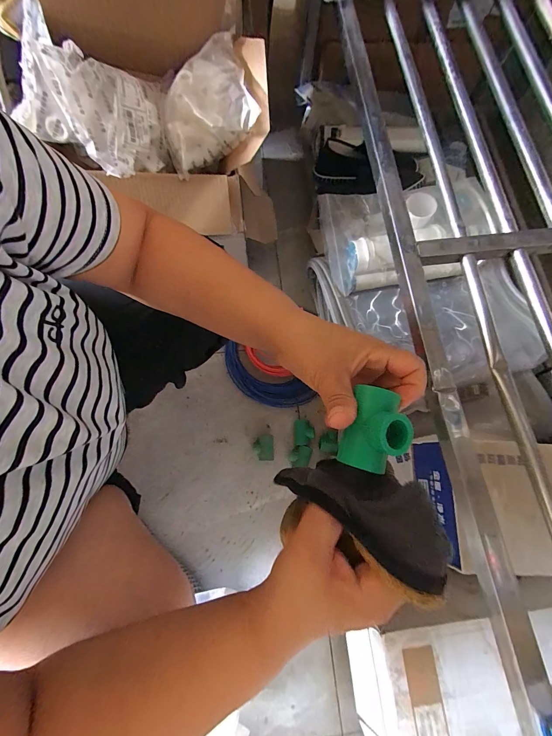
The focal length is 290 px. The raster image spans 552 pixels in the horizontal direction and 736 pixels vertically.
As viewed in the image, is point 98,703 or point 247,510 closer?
point 98,703

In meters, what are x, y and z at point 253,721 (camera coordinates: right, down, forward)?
(-0.043, 0.677, 0.562)

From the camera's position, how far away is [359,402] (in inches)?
8.31

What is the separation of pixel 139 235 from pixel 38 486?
0.771 feet

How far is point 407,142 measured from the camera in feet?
2.47

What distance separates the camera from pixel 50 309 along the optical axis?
0.707 feet

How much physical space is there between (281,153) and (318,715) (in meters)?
1.40

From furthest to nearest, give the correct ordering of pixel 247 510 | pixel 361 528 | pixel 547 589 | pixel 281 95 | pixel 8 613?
pixel 281 95 → pixel 247 510 → pixel 547 589 → pixel 8 613 → pixel 361 528

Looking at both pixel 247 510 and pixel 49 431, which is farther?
pixel 247 510

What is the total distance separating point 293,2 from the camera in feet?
3.10

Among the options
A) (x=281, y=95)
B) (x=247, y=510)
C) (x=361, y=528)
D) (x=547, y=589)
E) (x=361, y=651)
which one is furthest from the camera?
(x=281, y=95)

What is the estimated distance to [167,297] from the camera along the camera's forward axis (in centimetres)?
30.8

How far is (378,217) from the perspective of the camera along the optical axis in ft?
2.15

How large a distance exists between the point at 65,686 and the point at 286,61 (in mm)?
1370

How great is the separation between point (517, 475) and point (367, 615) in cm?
41.3

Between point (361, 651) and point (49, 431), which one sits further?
point (361, 651)

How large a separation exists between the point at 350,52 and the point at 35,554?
768 millimetres

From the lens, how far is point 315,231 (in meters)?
0.75

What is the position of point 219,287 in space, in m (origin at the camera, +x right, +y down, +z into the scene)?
(-0.054, -0.077, 0.279)

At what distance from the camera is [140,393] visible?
473 millimetres

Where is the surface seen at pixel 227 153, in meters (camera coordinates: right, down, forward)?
(-0.084, -0.370, 0.505)

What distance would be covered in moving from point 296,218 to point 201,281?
35.30 inches

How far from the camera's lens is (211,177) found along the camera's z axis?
1.720 feet
